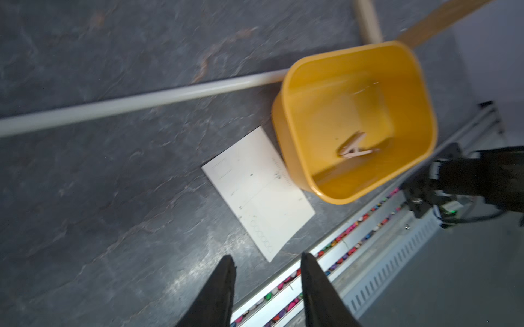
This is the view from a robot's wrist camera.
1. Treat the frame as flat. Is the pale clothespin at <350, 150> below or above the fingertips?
above
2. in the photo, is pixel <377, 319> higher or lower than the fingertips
lower
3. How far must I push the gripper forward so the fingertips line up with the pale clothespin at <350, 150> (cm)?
about 20.4 cm
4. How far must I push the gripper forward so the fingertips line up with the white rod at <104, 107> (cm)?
about 13.3 cm
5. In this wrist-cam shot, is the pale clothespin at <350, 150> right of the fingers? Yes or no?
yes
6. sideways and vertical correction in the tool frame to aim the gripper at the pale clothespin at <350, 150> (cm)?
right by 13.5 cm; down by 2.9 cm
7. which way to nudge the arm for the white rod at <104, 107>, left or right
left
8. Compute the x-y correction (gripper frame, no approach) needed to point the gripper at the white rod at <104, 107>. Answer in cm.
left by 16.7 cm; up by 4.8 cm
